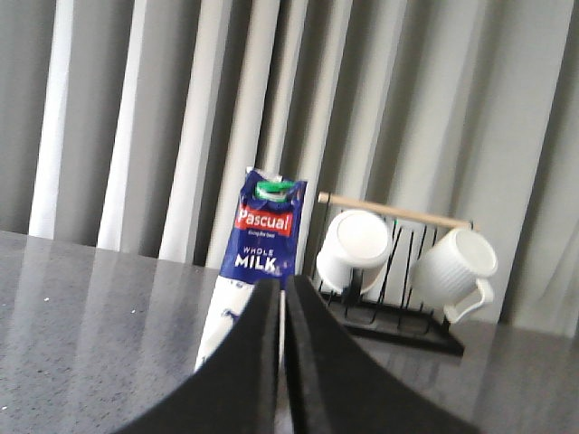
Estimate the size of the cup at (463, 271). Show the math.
Actual size ≈ 11.9 cm
Edges: (430, 305), (490, 245)
Size in pixels = √((490 − 430)² + (305 − 245)²) = 85 px
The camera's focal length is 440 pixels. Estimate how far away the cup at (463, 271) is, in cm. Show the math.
Depth = focal length × actual size / size in pixels = 440 × 11.9 / 85 = 61.6 cm
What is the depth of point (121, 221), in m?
0.769
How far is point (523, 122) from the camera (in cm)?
80.4
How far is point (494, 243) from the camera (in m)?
0.829
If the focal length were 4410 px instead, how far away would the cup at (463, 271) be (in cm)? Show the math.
Depth = focal length × actual size / size in pixels = 4410 × 11.9 / 85 = 617.4 cm
